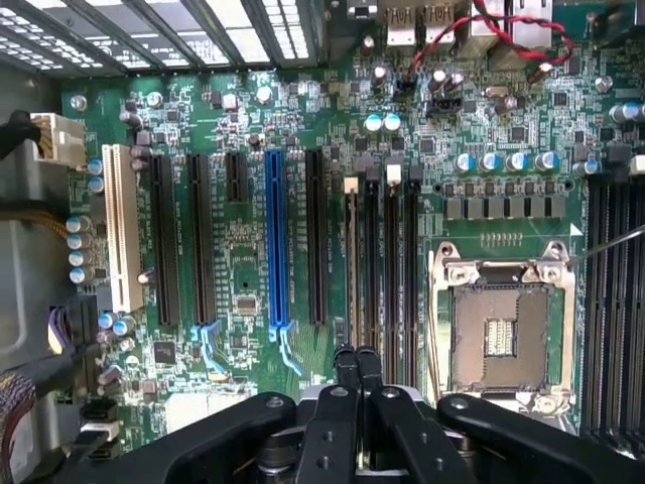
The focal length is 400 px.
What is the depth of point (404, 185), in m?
0.204
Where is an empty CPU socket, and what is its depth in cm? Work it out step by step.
Location: (502, 328)
Edges: (499, 390), (501, 285)
Apparent size = √((501 − 499)² + (390 − 285)²) = 105 px
Physical size ≈ 5.7 cm
Depth = focal length × physical size ÷ apparent size = 400 × 5.7 ÷ 105 = 21.7 cm
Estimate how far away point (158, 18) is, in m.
0.152
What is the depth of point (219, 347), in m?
0.219
